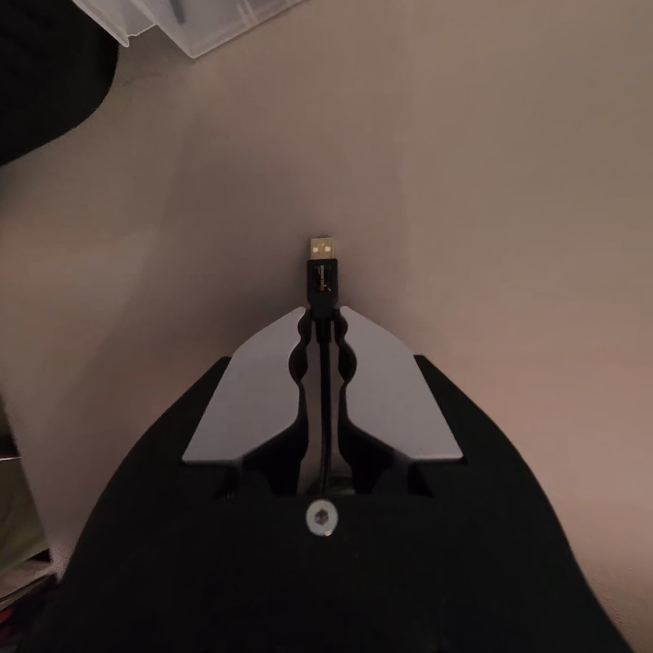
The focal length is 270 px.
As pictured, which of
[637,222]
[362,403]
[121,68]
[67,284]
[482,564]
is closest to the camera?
[482,564]

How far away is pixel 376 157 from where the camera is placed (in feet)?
0.449

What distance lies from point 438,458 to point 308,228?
125 millimetres

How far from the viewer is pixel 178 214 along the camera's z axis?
16.6 centimetres

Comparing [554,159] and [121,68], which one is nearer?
[554,159]

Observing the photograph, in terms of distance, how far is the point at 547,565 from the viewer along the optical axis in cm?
4.7

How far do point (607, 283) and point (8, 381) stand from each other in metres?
0.389

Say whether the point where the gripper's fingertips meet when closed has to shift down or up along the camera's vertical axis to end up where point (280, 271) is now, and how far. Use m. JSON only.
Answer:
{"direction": "up", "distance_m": 0.024}

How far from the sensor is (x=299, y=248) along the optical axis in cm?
15.1

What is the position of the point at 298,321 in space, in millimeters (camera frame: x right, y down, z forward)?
(-12, -2, 116)

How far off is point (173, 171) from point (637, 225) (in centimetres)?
23.3

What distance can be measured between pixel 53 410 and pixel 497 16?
1.166 ft

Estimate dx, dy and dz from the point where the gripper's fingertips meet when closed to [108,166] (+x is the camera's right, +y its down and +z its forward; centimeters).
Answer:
(-13.6, -9.4, 2.8)

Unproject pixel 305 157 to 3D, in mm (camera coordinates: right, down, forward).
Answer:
(-11, -89, 145)

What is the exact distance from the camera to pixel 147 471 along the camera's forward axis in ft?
0.201

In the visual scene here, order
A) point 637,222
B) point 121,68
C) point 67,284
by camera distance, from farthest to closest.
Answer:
point 67,284 > point 121,68 > point 637,222

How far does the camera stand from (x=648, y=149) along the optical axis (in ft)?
0.369

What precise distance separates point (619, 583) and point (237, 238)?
10.23 inches

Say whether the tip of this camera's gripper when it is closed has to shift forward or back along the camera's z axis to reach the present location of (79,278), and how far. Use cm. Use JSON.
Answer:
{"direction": "forward", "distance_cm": 4.3}

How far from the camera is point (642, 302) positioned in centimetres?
11.8

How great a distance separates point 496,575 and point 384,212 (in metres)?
0.137

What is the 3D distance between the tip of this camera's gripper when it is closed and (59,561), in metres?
0.303

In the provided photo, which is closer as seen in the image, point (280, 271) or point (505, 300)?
point (505, 300)

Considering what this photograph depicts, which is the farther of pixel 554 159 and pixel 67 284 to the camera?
pixel 67 284

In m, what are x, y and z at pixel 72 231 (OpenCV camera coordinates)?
(-0.171, -0.064, 0.185)

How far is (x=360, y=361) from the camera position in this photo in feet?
0.308

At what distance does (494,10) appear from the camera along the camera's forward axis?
12.0cm
